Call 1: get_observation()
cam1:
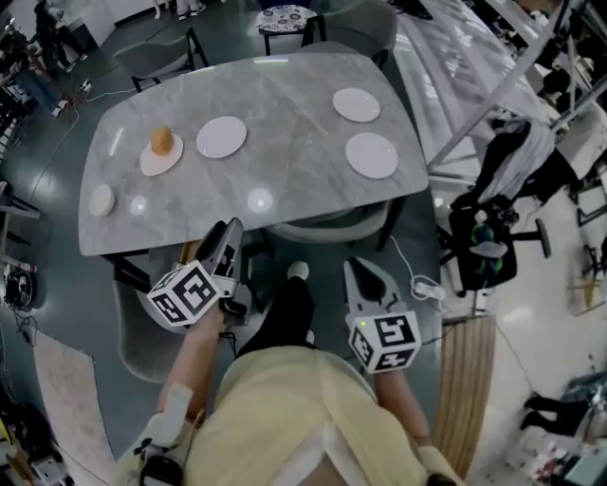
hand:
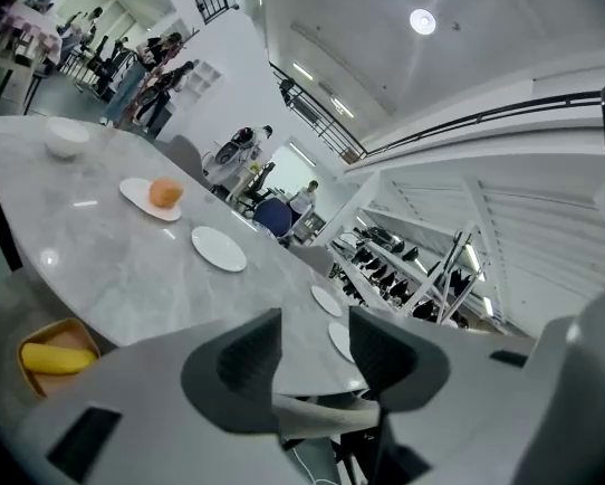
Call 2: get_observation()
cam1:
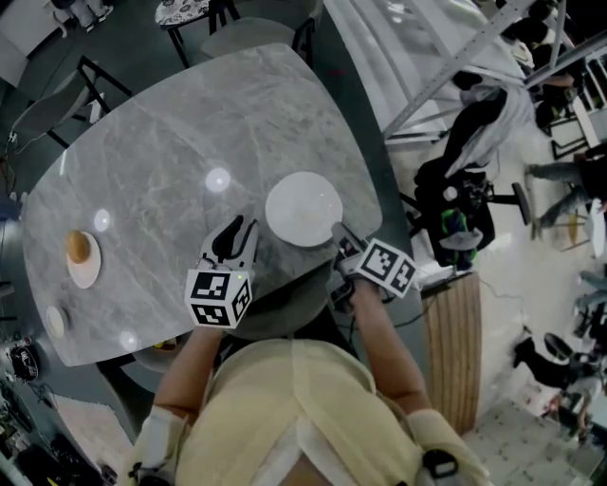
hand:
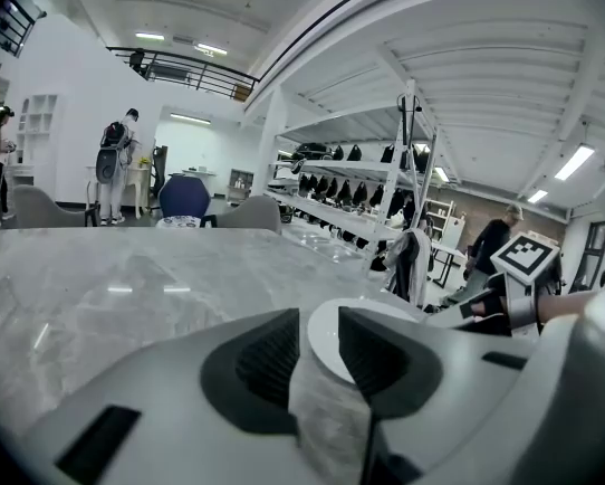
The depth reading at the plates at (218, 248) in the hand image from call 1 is 0.40 m.
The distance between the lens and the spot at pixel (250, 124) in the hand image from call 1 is 3.06 m.
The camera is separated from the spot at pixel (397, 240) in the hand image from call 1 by 2.36 m.
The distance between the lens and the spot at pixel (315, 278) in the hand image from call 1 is 0.83 m.
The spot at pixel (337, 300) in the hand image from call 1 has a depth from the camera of 0.78 m.
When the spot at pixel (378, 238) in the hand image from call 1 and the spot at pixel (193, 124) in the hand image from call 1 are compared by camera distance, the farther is the spot at pixel (193, 124) in the hand image from call 1.
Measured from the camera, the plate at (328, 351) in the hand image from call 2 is 0.18 m away.
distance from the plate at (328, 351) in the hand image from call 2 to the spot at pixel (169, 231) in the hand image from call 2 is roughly 0.49 m
